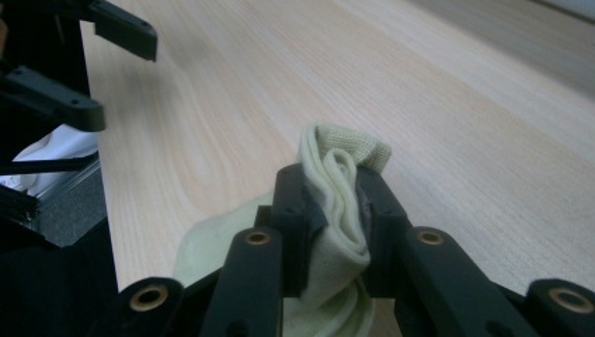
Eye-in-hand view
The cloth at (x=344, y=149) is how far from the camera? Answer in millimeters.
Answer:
Around 105 mm.
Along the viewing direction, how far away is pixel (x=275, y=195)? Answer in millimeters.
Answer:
Around 82 mm.
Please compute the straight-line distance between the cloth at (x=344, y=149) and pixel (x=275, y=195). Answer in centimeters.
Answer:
Around 3.5 cm.
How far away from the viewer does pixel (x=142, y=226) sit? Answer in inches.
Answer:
Around 6.4 in.
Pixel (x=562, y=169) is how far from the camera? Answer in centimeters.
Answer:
Around 10.9 cm.
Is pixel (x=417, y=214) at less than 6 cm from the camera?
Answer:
Nope.
